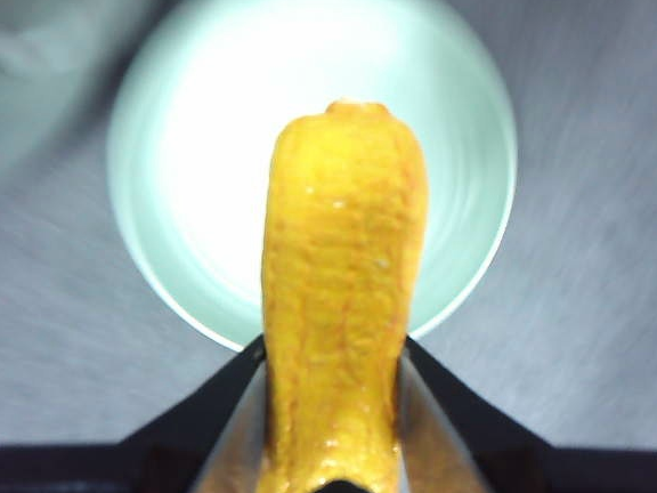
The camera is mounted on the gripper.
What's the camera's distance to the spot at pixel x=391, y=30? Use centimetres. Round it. 26 cm
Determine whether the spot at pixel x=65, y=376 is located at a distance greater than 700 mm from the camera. Nope
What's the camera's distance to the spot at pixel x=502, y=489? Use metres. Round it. 0.07 m
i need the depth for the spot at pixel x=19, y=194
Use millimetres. 265 mm
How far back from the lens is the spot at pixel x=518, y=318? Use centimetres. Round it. 31 cm
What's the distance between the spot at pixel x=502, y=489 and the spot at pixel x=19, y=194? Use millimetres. 273 mm
